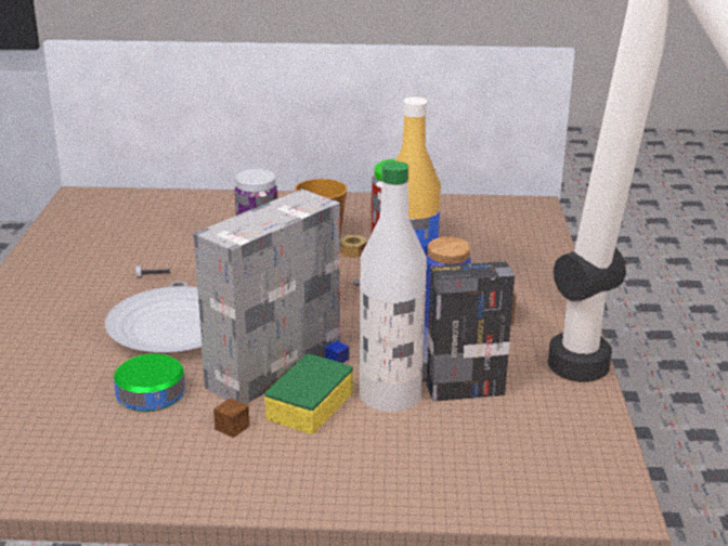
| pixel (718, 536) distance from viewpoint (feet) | 7.3 |
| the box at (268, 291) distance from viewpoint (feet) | 4.1 |
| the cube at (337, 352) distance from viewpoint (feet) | 4.4 |
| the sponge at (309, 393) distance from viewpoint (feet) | 4.0 |
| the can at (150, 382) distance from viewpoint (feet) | 4.1 |
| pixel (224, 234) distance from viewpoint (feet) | 4.0 |
